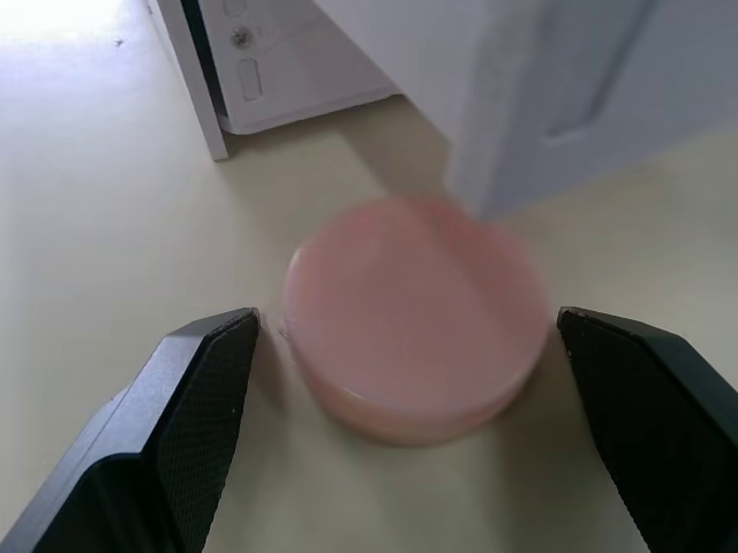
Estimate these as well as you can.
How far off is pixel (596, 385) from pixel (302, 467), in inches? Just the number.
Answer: 2.4
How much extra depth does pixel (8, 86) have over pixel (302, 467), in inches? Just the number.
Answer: 2.8
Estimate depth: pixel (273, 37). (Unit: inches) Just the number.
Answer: 4.5
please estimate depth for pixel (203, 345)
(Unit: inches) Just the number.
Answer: 2.9
